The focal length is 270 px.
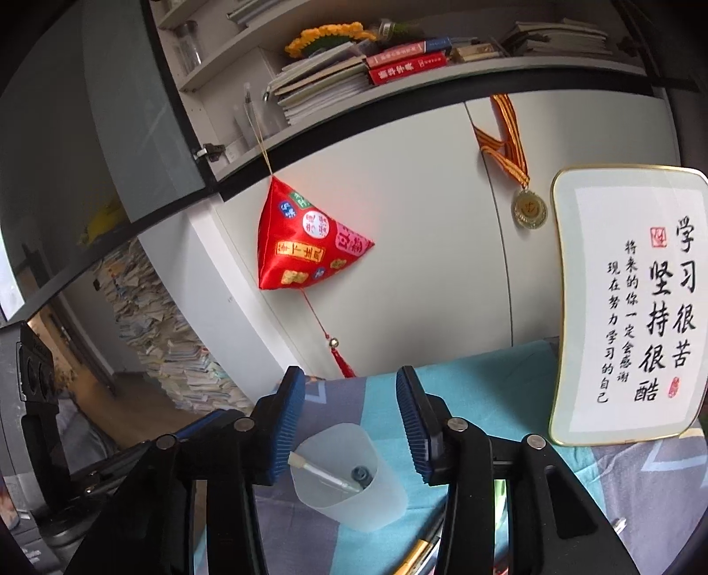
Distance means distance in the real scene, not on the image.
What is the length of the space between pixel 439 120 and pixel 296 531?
57.3 cm

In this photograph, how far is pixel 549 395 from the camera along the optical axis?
0.23 m

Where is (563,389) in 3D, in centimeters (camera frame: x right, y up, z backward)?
(18.0, -7.4, -17.2)

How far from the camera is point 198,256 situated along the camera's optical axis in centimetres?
51.6

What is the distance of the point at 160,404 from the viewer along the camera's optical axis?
151.4cm

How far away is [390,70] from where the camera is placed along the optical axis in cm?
32.1

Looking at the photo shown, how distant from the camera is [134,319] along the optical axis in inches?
37.31

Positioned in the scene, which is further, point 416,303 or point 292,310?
point 292,310

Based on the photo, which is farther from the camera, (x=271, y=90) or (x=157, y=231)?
(x=157, y=231)

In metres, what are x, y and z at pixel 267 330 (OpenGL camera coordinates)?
(-0.203, -0.069, -0.635)

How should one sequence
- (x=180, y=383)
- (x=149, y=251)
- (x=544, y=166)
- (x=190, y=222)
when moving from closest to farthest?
1. (x=544, y=166)
2. (x=190, y=222)
3. (x=149, y=251)
4. (x=180, y=383)

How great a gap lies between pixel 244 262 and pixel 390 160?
38.0 centimetres

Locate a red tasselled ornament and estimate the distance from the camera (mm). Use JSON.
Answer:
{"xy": [305, 243], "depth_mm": 391}

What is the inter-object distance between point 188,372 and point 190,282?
2.260 ft

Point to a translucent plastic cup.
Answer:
[354, 482]

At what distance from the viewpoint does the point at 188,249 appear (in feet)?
1.68

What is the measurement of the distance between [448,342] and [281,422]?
546 millimetres

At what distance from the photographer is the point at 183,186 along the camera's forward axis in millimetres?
437

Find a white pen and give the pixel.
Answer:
[323, 473]

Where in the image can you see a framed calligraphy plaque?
(629,305)

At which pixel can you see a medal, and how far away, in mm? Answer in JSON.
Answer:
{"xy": [529, 208], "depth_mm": 363}

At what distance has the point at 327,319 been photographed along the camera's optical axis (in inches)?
24.05
